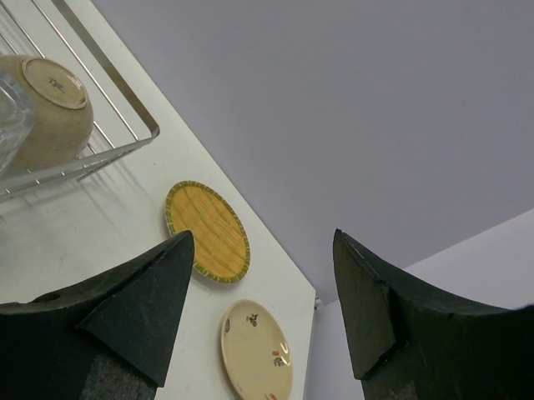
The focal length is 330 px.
fingertips to the yellow woven plate at 195,207 along approach axis: 24.7 cm
gripper lateral delta to the yellow woven plate at 195,207: left by 12.2 cm
